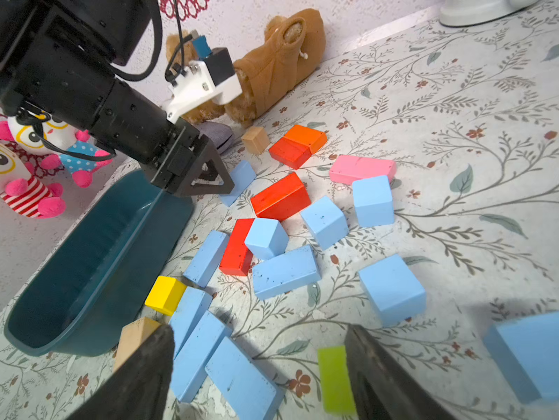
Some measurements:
(1) which is further from the gripper's fingertips, the blue cube near column 532, row 343 or the green block near column 336, row 387? give the object's name.
Solution: The blue cube.
(2) From the camera's view, does the green block near column 336, row 387 sit to the right or to the left of the dark teal tray near column 117, row 272?
Solution: Right.
(3) If the dark teal tray near column 117, row 272 is the reference, is the green block near column 336, row 387 closer to the camera or farther away?
Solution: Closer.
